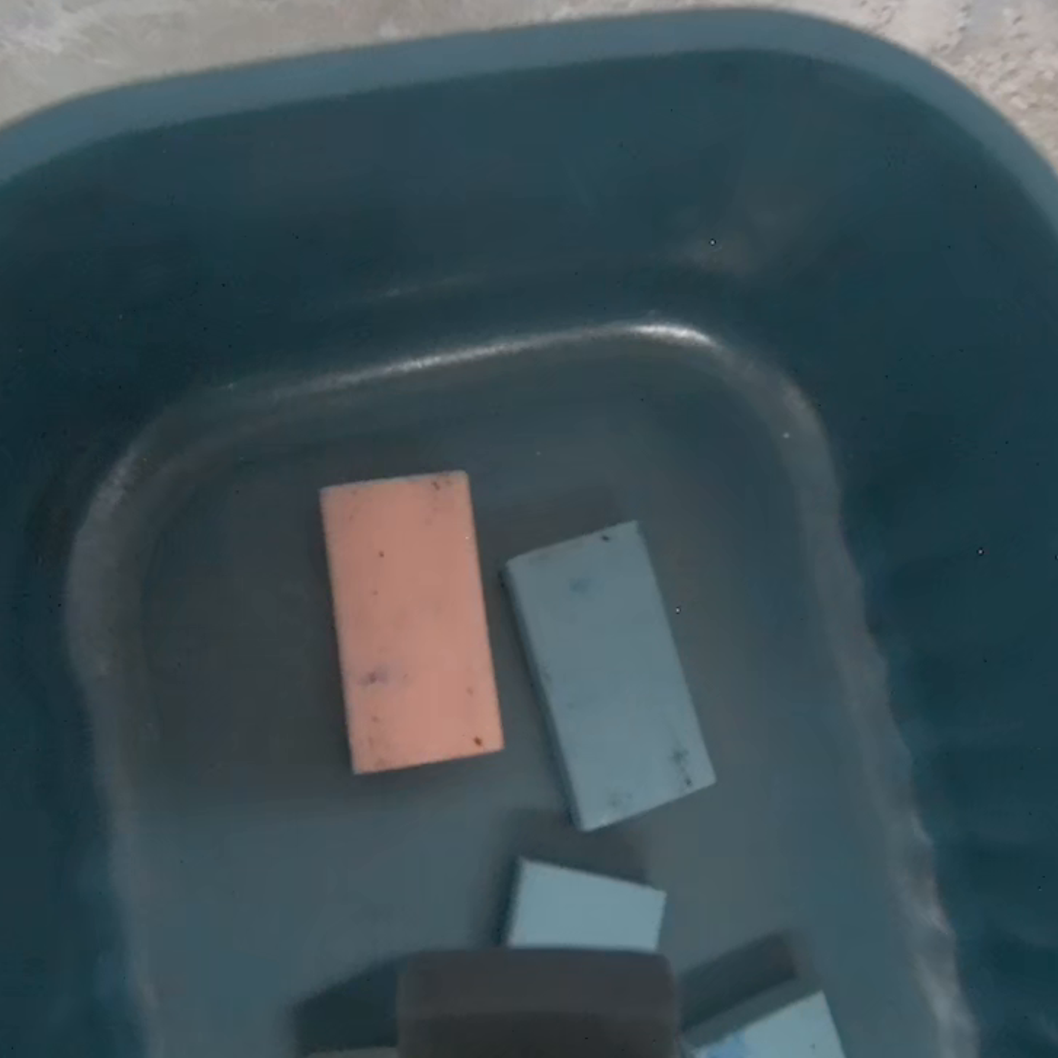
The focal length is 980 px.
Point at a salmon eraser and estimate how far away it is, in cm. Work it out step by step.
Pixel: (412, 617)
Edge pixels: (336, 631), (485, 611)
Apparent size = √((485 - 336)² + (631 - 611)²) = 150 px
Physical size ≈ 2.4 cm
Distance from the camera = focal length × physical size / apparent size = 980 × 2.4 / 150 = 15.7 cm
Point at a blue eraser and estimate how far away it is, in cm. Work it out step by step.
Pixel: (603, 678)
Edge pixels: (538, 697), (678, 655)
Apparent size = √((678 - 538)² + (697 - 655)²) = 146 px
Physical size ≈ 2.5 cm
Distance from the camera = focal length × physical size / apparent size = 980 × 2.5 / 146 = 16.8 cm
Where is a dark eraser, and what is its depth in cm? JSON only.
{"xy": [527, 1026], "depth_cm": 8.8}
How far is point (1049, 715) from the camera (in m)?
0.15
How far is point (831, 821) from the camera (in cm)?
17.7
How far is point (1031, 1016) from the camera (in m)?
0.16
